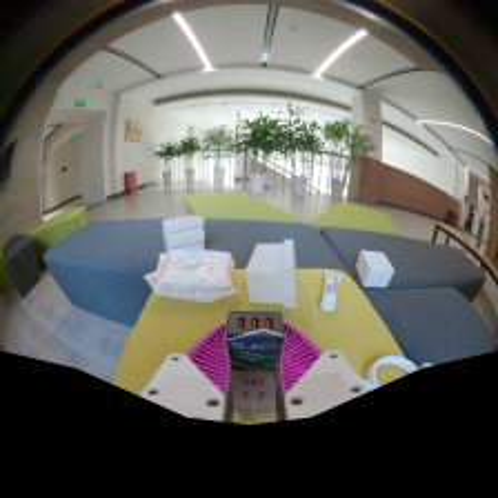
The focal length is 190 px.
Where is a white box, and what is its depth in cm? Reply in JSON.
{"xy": [272, 274], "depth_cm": 28.7}
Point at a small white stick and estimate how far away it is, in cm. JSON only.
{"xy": [330, 290], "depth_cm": 31.3}
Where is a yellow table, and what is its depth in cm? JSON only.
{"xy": [161, 325], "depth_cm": 25.9}
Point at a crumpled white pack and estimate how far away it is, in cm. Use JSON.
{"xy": [192, 274], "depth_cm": 32.1}
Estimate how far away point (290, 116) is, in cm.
334.8
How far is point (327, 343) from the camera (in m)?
0.236
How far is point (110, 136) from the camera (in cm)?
315.6
